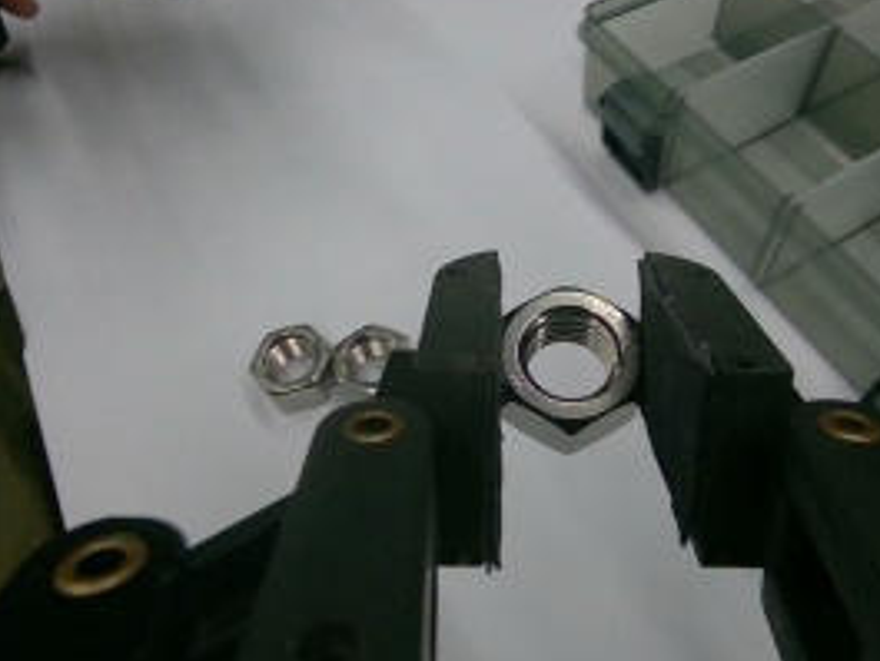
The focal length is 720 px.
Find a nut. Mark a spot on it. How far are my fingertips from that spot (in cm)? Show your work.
Where the fingertips would meet: at (567, 310), depth: about 11.2 cm
Nut: at (290, 367), depth: about 20.4 cm
Ahead = object depth - fingertip depth = 20.4 - 11.2 = 9.2 cm
Right of the fingertips: about -7.1 cm
Down from the fingertips: about 2.2 cm
Straight-line distance = sqrt(ahead^2 + right^2 + down^2) = sqrt(9.2^2 + (-7.1)^2 + 2.2^2) = 11.8 cm
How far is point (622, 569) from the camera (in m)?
0.178
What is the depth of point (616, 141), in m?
0.245
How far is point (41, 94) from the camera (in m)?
0.283
